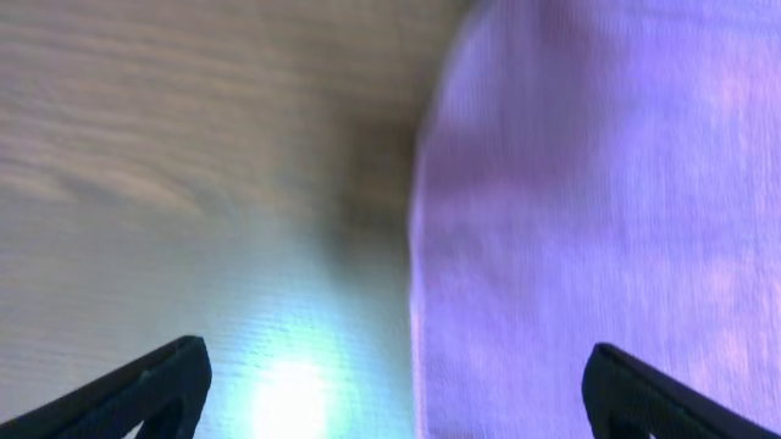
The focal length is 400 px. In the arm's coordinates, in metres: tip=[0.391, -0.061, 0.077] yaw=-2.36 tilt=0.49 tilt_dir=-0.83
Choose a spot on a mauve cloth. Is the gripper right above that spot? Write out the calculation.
Mauve cloth: pixel (598, 201)
Spot straight below the gripper: (387, 300)
Offset right in the picture ≈ 0.097 m
Offset up in the picture ≈ 0.045 m
Picture right, in the arm's axes = (cos(yaw), sin(yaw)) = (cos(-2.36), sin(-2.36)) = (-0.710, -0.704)
Picture up, in the arm's axes = (-sin(yaw), cos(yaw)) = (0.704, -0.710)
Move = offset right × picture right + offset up × picture up = 0.097 × (-0.710, -0.704) + 0.045 × (0.704, -0.710) = (-0.037, -0.100) m
New position = tip + move = (0.391, -0.061) + (-0.037, -0.100) = (0.354, -0.161) m
Length of the move = √((-0.037)² + (-0.100)²) = 0.107 m
Lined up (within 0.02 m)? 0.107 ≥ 0.02, so no
